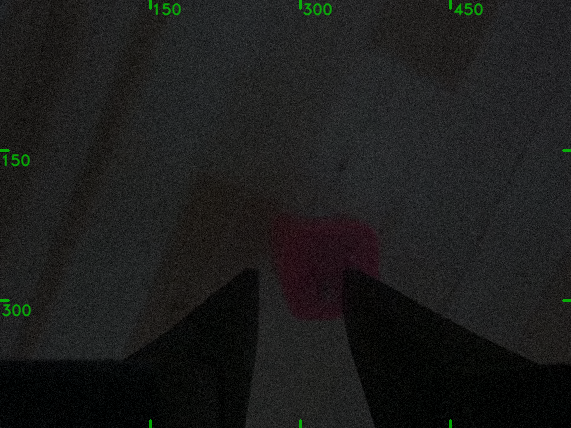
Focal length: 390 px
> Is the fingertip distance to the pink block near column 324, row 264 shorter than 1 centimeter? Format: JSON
{"answer": false}
